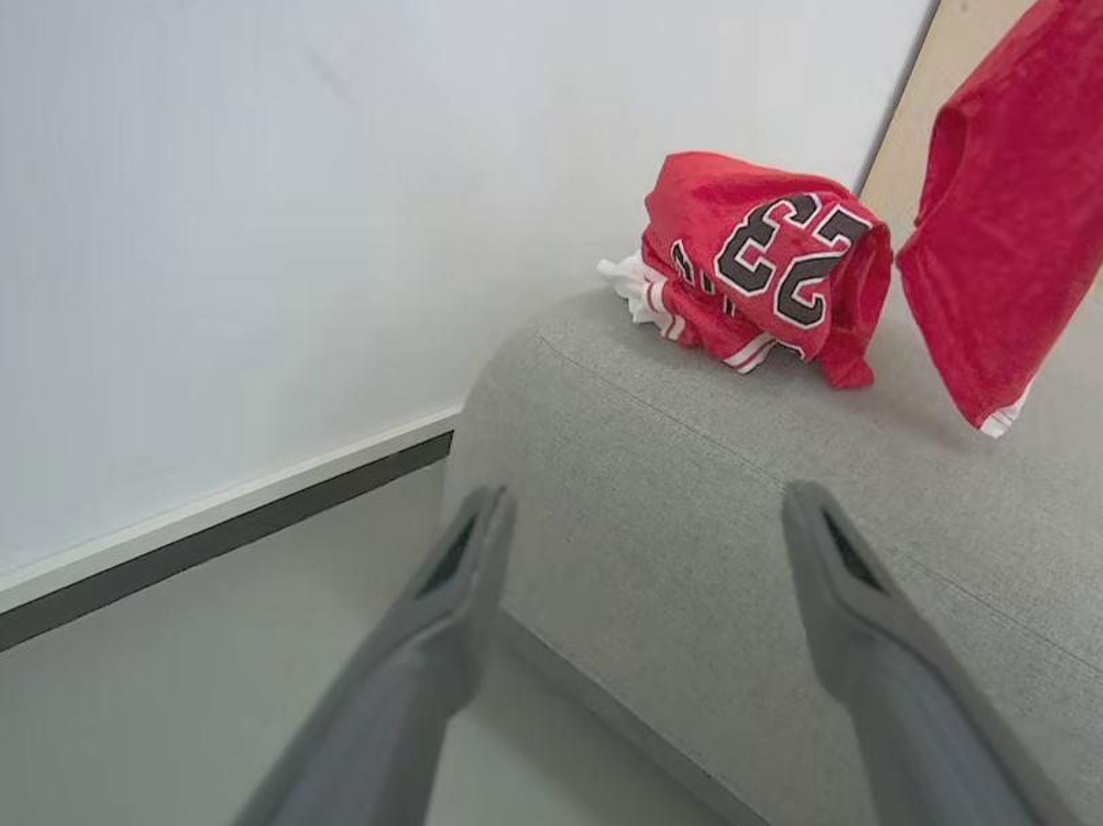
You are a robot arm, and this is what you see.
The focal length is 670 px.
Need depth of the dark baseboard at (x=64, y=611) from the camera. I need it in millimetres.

From the viewpoint of this photo, the dark baseboard at (x=64, y=611) is 524 mm away.

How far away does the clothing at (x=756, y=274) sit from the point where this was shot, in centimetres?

From the viewpoint of this photo, the clothing at (x=756, y=274) is 42 cm away.

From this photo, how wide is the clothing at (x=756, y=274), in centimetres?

The span of the clothing at (x=756, y=274) from edge to edge is 17 cm.

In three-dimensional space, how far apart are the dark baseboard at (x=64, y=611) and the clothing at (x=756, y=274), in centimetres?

The 3D distance between the dark baseboard at (x=64, y=611) and the clothing at (x=756, y=274) comes to 60 cm.

